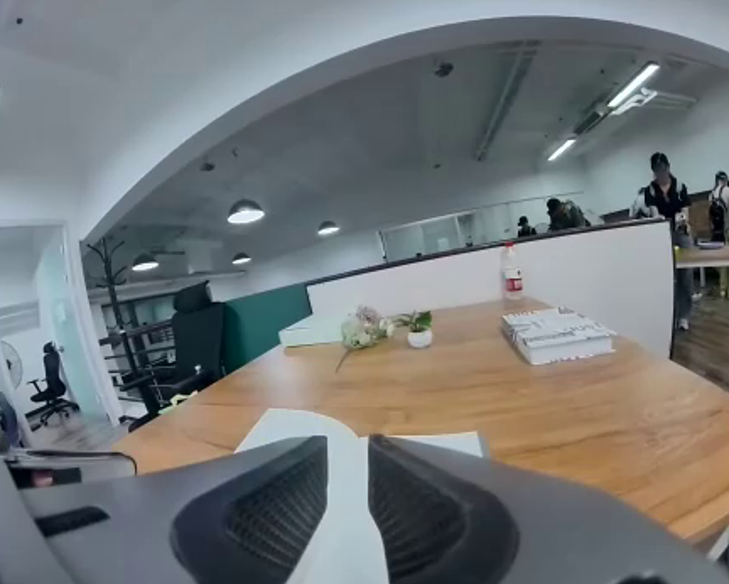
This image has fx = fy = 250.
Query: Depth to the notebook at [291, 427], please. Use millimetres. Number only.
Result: 280
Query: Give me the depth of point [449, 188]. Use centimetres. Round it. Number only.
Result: 490
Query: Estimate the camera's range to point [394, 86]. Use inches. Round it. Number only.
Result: 110
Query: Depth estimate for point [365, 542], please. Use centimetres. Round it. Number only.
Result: 15
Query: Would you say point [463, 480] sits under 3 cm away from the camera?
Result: No.
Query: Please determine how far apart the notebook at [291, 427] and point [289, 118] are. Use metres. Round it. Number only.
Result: 3.69
